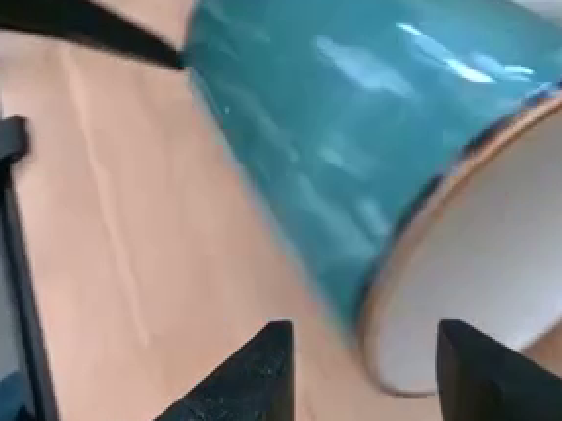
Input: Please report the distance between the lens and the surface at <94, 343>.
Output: I'd estimate 29 cm.
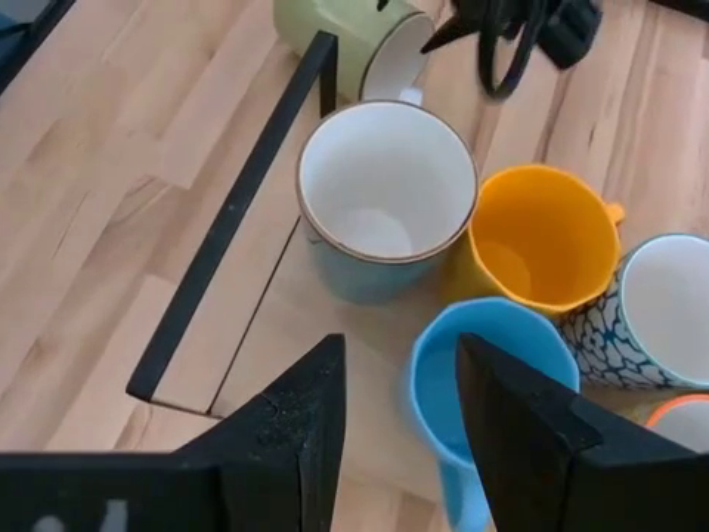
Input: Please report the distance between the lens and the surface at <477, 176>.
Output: I'd estimate 25 cm.
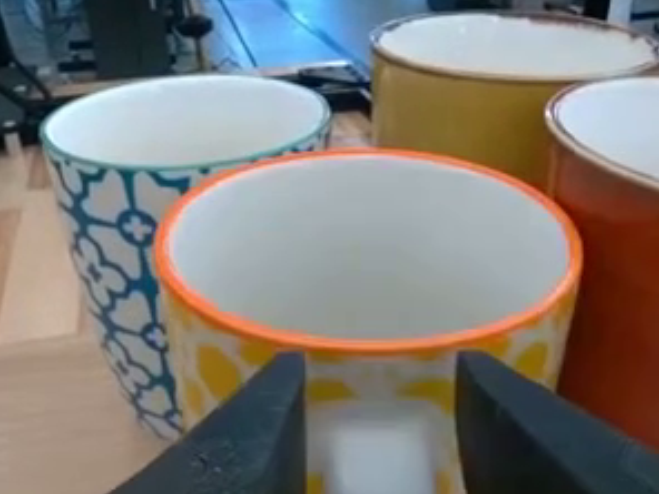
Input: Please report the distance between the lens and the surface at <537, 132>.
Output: I'd estimate 21 cm.
